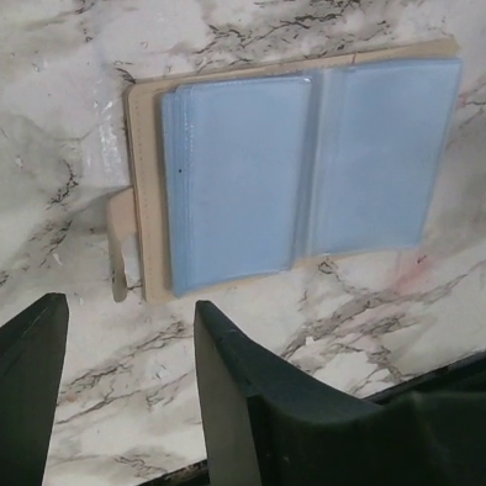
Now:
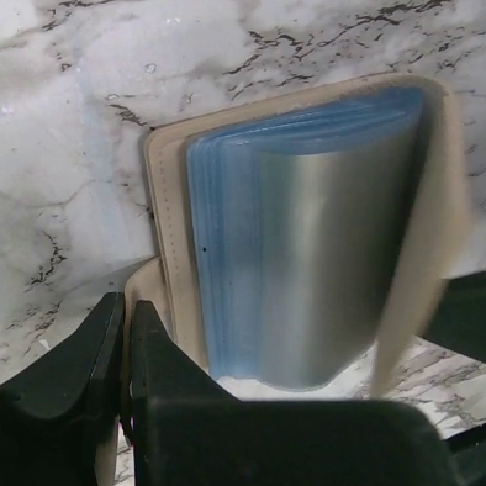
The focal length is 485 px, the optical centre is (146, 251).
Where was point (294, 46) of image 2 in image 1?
[239, 37]
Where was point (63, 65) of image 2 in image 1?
[87, 38]
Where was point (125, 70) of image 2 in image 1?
[127, 45]
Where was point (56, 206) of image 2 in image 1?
[74, 141]
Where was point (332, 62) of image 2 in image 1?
[265, 51]
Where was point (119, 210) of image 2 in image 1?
[118, 148]
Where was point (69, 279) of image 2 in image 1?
[79, 201]
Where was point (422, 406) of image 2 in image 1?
[354, 355]
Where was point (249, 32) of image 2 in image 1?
[209, 26]
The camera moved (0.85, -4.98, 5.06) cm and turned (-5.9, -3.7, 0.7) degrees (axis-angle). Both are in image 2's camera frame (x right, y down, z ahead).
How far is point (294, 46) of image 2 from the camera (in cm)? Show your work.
In image 1: (239, 37)
Lens distortion: small
Without the rotation = (239, 37) rotated by (5.9, 3.7, -0.7) degrees = (275, -31)
Disparity in y = -31 − 46 = -77 px
Pixels from centre = -31 − 251 = -282 px
Depth = (focal length × move down − pixels from centre × move ahead) ÷ disparity = (485 × (-4.98) − (-282) × 5.06) ÷ (-77) = (-2415.3 − (-1426.92)) ÷ (-77) = -988.38 ÷ (-77) = 12.8 cm
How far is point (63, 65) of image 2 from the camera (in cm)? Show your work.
In image 1: (87, 38)
Lens distortion: small
Without the rotation = (87, 38) rotated by (5.9, 3.7, -0.7) degrees = (113, -22)
Disparity in y = -22 − 65 = -87 px
Pixels from centre = -22 − 251 = -273 px
Depth = (focal length × move down − pixels from centre × move ahead) ÷ disparity = (485 × (-4.98) − (-273) × 5.06) ÷ (-87) = (-2415.3 − (-1381.38)) ÷ (-87) = -1033.92 ÷ (-87) = 11.9 cm
